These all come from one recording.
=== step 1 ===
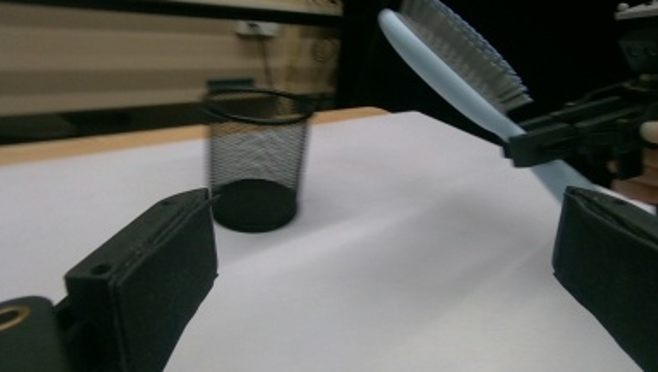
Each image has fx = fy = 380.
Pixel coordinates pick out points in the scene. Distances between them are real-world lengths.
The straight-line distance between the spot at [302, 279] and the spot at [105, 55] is four feet.
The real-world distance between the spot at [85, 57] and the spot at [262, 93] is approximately four feet.
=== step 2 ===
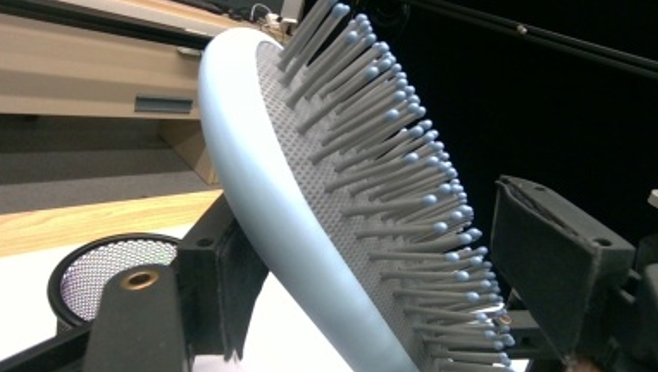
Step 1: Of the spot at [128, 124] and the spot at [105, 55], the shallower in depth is the spot at [105, 55].
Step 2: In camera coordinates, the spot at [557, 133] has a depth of four feet.
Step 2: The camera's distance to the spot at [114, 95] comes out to four feet.
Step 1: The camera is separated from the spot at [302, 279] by one foot.
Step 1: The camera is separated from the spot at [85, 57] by four feet.
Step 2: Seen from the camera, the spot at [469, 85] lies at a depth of four feet.
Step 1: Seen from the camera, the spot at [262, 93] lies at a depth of one foot.
